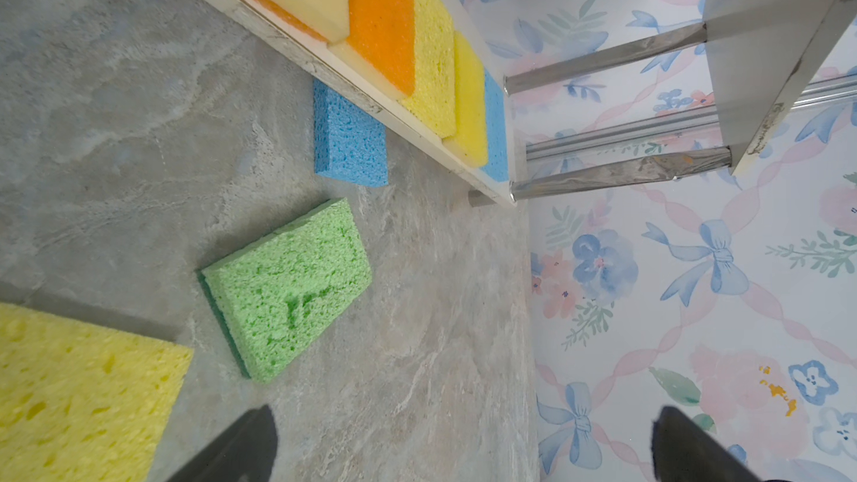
Compared with the fingertips, the green sponge @ (282, 287) sits off to the side by one hundred twelve millimetres left.
The yellow sponge @ (466, 143) is at a depth of three hundred eighty-five millimetres.
The scene depth at the end blue sponge @ (349, 133) is three hundred thirty-two millimetres.
The left/right gap between the gripper fingers and the end blue sponge @ (349, 133) measures ninety-two millimetres left.
The arm's lateral step to align the jaws with the yellow sponge @ (466, 143) is eight millimetres right.
